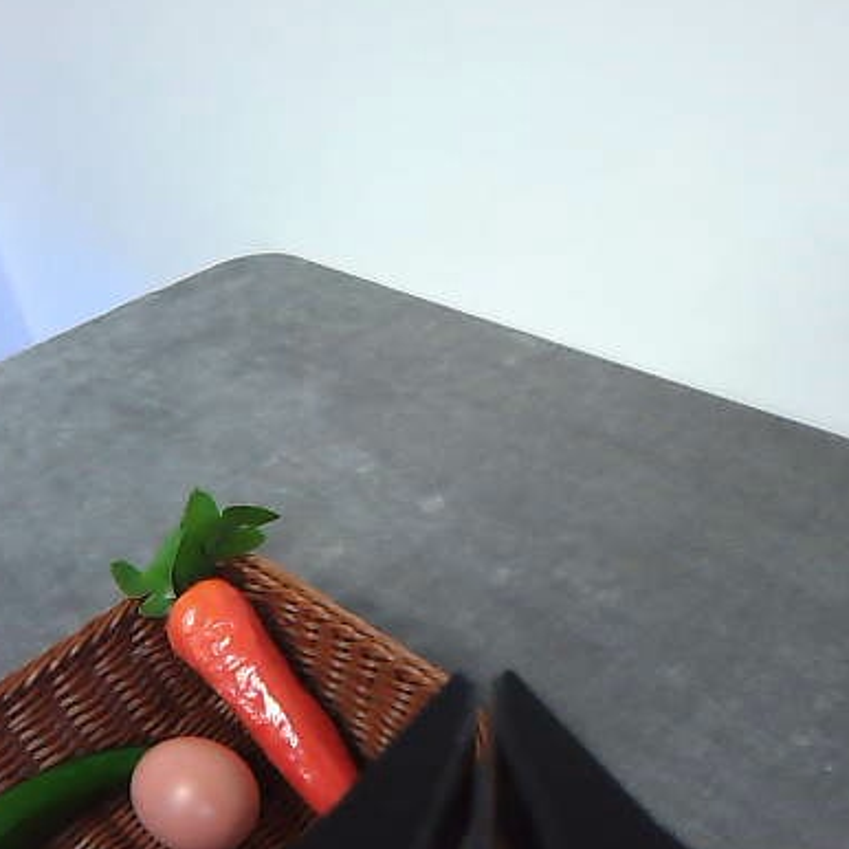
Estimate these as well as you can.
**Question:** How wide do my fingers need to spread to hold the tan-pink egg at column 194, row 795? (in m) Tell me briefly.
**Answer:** The real-world width of the tan-pink egg at column 194, row 795 is close to 0.054 m.

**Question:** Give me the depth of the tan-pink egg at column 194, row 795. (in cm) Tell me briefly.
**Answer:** In camera coordinates, the tan-pink egg at column 194, row 795 has a depth of 39.9 cm.

